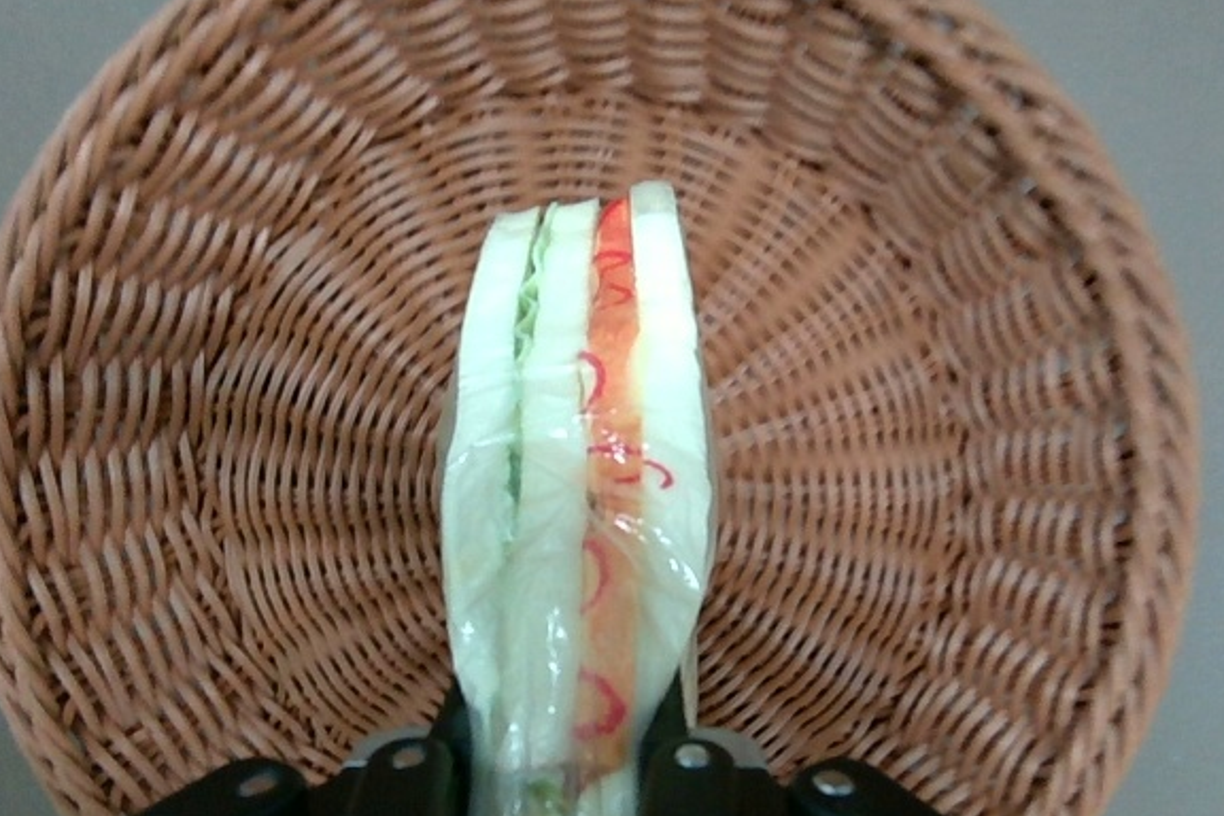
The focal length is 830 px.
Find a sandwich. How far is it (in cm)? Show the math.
Position in the image: (579, 568)
Edges: (443, 554), (710, 554)
Size in pixels = 710 − 443 = 267 px
Real size ≈ 4.5 cm
Distance = focal length × real size / size in pixels = 830 × 4.5 / 267 = 14.0 cm
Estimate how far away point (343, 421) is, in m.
0.231
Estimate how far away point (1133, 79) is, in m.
0.236
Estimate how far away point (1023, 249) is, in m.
0.198
